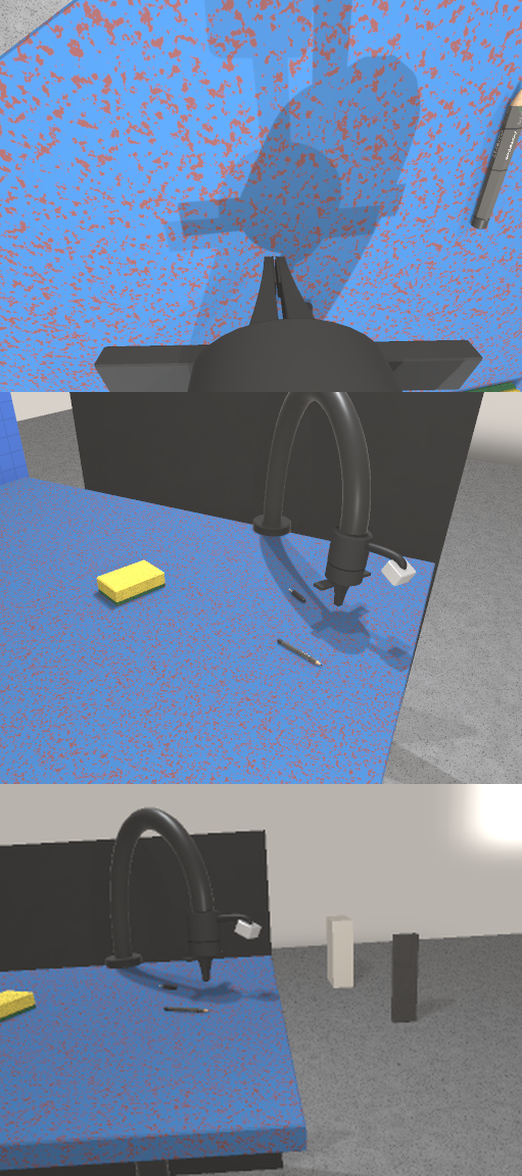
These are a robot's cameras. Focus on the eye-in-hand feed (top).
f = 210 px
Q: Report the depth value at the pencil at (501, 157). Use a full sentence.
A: The pencil at (501, 157) has a depth from the camera of 12.0cm.
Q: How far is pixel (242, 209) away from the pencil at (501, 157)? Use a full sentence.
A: The vector from pixel (242, 209) to the pencil at (501, 157) has a length of 14.7cm.
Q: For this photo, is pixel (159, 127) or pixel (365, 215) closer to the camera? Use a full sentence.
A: Weighing pixel (159, 127) against pixel (365, 215) for camera distance, the nearer is pixel (159, 127).
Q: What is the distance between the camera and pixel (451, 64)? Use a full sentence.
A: The range from the camera to pixel (451, 64) is 10.0cm.
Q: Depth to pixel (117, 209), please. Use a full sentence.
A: In this image, the depth of pixel (117, 209) is roughly 11.1cm.
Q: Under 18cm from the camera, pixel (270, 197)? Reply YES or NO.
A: YES.
